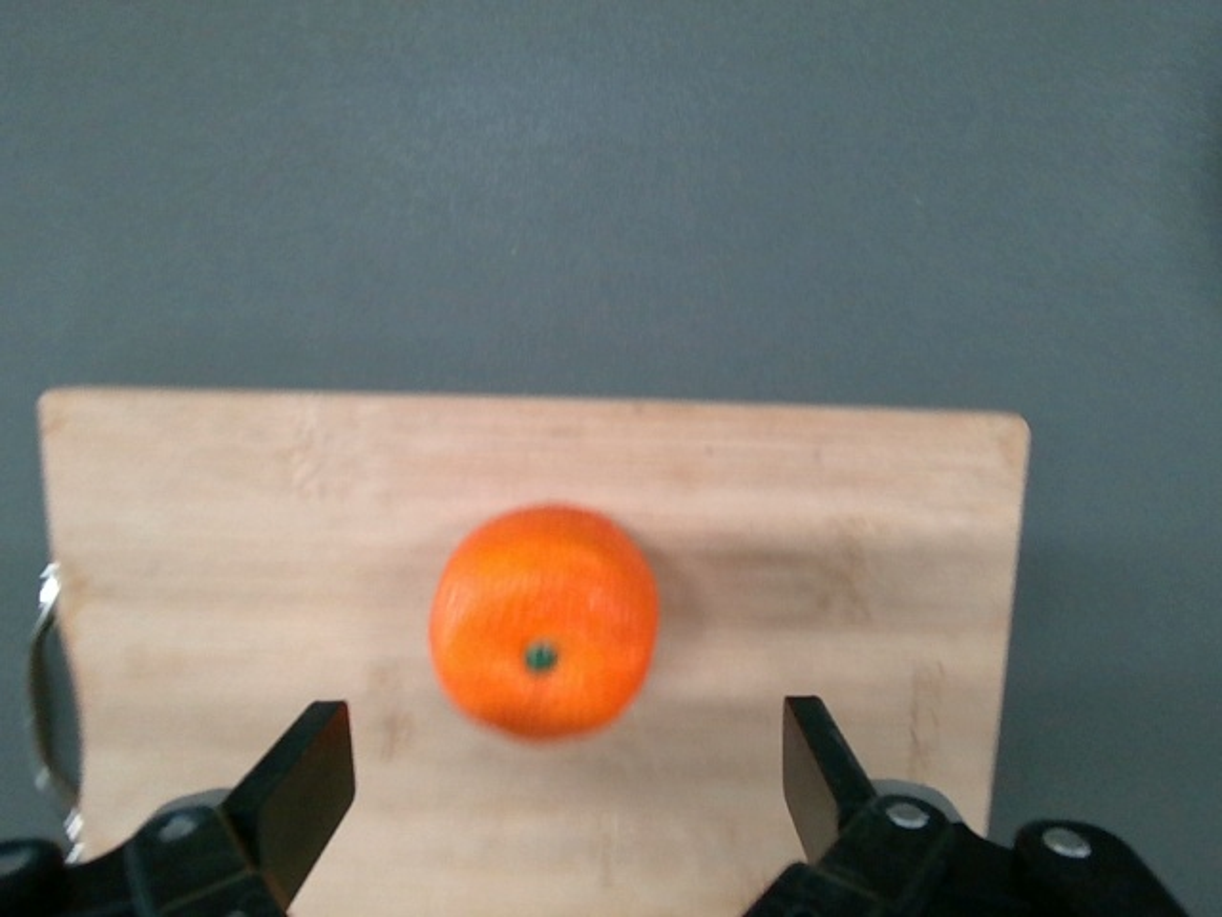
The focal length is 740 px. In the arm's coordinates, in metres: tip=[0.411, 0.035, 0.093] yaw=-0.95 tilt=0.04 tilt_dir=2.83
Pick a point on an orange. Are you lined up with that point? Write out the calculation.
Orange: pixel (543, 621)
Where the gripper would land: (583, 681)
Error right in the image ≈ -0.010 m
Error up in the image ≈ 0.017 m
Image right, in the arm's axes = (cos(yaw), sin(yaw)) = (cos(-0.95), sin(-0.95)) = (0.582, -0.813)
Image up, in the arm's axes = (-sin(yaw), cos(yaw)) = (0.813, 0.582)
Move = error right × image right + error up × image up = -0.010 × (0.582, -0.813) + 0.017 × (0.813, 0.582) = (0.008, 0.018) m
Goal = tip + move = (0.411, 0.035) + (0.008, 0.018) = (0.419, 0.053) m
Length of the move = √(0.008² + 0.018²) = 0.01970 m
Lined up (within 0.02 m)? 0.01970 < 0.02, so yes
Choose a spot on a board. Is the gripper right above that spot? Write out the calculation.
Board: pixel (230, 516)
Where the gripper would land: (583, 681)
Error right in the image ≈ -0.124 m
Error up in the image ≈ 0.037 m
Image right, in the arm's axes = (cos(yaw), sin(yaw)) = (cos(-0.95), sin(-0.95)) = (0.582, -0.813)
Image up, in the arm's axes = (-sin(yaw), cos(yaw)) = (0.813, 0.582)
Move = error right × image right + error up × image up = -0.124 × (0.582, -0.813) + 0.037 × (0.813, 0.582) = (-0.042, 0.122) m
Goal = tip + move = (0.411, 0.035) + (-0.042, 0.122) = (0.369, 0.157) m
Length of the move = √((-0.042)² + 0.122²) = 0.129 m
Lined up (within 0.02 m)? 0.129 ≥ 0.02, so no
